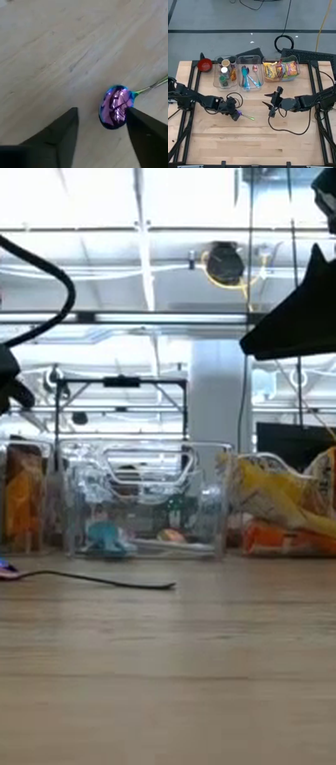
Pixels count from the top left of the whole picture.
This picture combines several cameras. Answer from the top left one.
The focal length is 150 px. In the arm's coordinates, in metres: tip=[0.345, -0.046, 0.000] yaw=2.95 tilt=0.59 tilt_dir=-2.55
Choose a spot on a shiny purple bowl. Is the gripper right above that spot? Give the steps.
Shiny purple bowl: at (114, 107)
Spot straight below the gripper: (100, 112)
Gap right in the picture ≈ 0.003 m
Gap up in the picture ≈ 0.005 m
Picture right, in the arm's axes = (cos(yaw), sin(yaw)) = (cos(2.95), sin(2.95)) = (-0.982, 0.190)
Picture up, in the arm's axes = (-sin(yaw), cos(yaw)) = (-0.190, -0.982)
Move = gap right × picture right + gap up × picture up = 0.003 × (-0.982, 0.190) + 0.005 × (-0.190, -0.982) = (-0.004, -0.004) m
Goal = tip + move = (0.345, -0.046) + (-0.004, -0.004) = (0.341, -0.050) m
Distance to move = √((-0.004)² + (-0.004)²) = 0.006 m
Lined up (within 0.02 m)? 0.006 < 0.02, so yes
